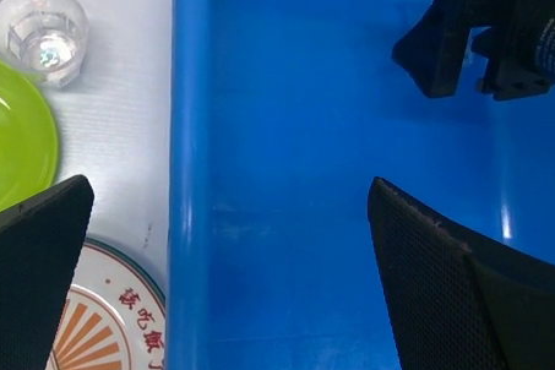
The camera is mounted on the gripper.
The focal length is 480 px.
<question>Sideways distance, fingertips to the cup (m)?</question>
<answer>The left/right gap between the gripper fingers and the cup measures 0.154 metres to the left.</answer>
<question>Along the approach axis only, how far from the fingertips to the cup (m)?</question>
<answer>The axial distance from the jaws to the cup is 0.211 metres.</answer>
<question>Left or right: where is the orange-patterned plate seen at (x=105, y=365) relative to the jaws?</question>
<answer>Compared with the jaws, the orange-patterned plate is off to the left.</answer>
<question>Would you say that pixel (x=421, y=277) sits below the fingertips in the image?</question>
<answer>Yes.</answer>
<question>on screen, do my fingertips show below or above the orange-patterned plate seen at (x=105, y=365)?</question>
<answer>In the camera image, the fingertips are above the orange-patterned plate seen at (x=105, y=365).</answer>
